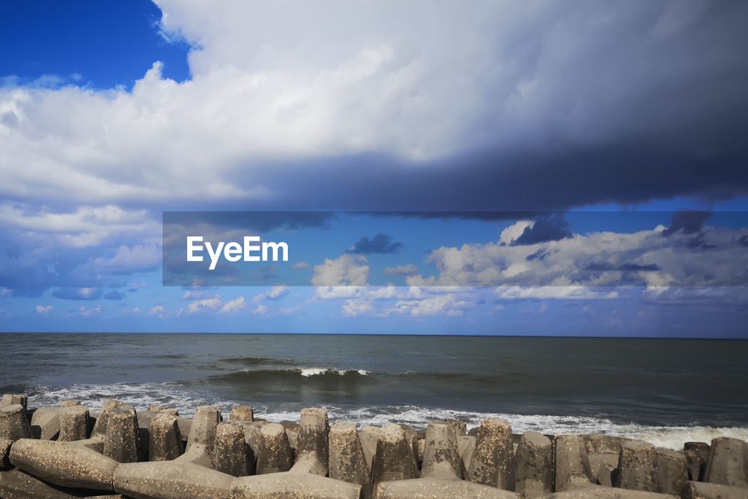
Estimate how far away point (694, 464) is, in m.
4.346
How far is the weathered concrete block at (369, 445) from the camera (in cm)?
431.6
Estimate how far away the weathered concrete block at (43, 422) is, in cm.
506.6
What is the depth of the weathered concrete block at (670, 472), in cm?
375.4
